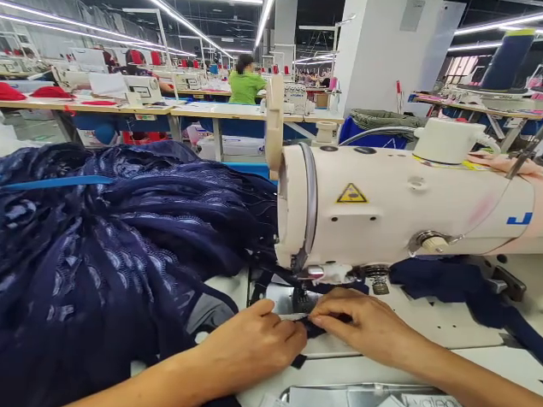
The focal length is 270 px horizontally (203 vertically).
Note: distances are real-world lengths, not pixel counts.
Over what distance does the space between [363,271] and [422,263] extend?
0.163 m

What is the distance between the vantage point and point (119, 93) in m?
1.815

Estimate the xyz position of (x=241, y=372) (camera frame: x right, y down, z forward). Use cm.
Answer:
(-2.3, 17.6, 21.5)

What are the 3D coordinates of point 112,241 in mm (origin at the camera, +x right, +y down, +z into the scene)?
(-158, 50, 286)

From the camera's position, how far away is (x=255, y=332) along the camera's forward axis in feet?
0.749

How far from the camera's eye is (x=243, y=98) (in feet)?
9.019

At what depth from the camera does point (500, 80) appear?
1.384 ft

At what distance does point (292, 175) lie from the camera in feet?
0.579

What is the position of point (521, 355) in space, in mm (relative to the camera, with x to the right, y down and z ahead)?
(266, 215, 262)

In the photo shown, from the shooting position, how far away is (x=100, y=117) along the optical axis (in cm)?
192.6

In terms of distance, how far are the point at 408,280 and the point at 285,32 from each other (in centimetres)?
947.7

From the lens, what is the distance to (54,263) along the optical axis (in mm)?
238

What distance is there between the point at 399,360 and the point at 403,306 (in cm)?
13.6

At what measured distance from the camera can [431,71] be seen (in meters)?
2.414

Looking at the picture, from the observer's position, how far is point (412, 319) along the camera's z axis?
309mm
